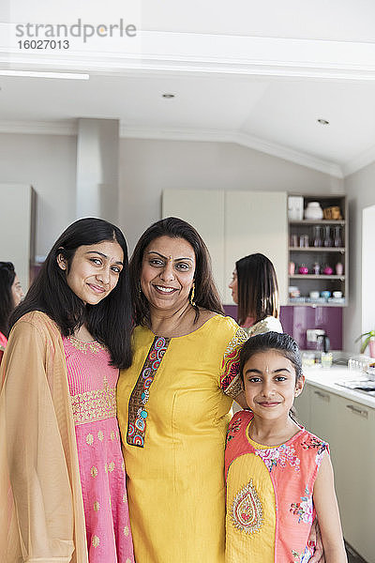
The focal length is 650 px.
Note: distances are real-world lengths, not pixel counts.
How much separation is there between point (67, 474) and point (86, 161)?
3.91 m

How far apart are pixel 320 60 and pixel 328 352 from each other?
3.32 m

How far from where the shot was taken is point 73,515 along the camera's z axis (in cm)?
155

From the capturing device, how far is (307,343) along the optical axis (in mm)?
5609

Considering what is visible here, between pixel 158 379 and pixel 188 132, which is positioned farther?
pixel 188 132

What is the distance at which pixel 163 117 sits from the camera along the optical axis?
5234 millimetres

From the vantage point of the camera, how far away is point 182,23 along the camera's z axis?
2.47 metres

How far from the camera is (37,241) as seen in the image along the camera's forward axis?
17.7 feet

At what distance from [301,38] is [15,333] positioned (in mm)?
1657

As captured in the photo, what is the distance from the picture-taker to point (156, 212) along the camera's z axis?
5547 mm

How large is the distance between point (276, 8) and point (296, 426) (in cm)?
162

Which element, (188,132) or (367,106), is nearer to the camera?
(367,106)

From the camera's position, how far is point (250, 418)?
1802 mm

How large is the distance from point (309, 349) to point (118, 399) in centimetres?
404

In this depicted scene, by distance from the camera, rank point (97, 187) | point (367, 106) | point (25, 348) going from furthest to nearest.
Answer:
1. point (97, 187)
2. point (367, 106)
3. point (25, 348)

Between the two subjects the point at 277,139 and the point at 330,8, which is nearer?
the point at 330,8

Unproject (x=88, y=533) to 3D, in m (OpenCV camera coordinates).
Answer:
(-0.25, 0.63, 1.64)

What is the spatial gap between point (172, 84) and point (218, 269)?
60.5 inches

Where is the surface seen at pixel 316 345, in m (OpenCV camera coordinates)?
(1.11, 0.55, 5.58)

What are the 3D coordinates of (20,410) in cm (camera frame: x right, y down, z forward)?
(-40, 30, 154)

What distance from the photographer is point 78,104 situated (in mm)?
4887

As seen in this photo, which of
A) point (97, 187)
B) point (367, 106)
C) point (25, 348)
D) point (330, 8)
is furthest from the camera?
point (97, 187)

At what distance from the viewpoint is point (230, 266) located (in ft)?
17.3
